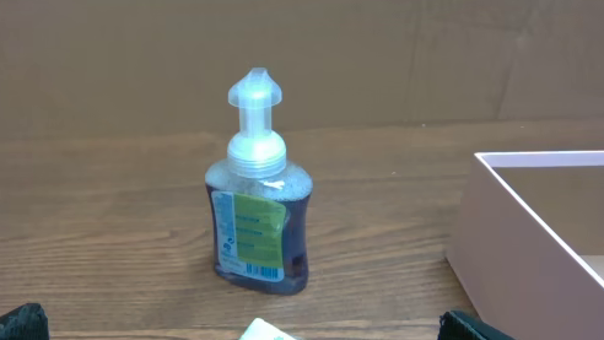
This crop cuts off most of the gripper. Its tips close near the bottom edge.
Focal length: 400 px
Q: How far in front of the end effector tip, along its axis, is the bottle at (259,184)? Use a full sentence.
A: In the pointing direction, the distance still to close between the jaws and the bottle at (259,184) is 18.1 centimetres.
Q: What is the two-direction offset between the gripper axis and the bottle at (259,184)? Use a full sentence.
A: The in-plane displacement from the gripper axis to the bottle at (259,184) amounts to 1.0 centimetres right and 5.1 centimetres down.
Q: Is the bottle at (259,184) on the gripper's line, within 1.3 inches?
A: no
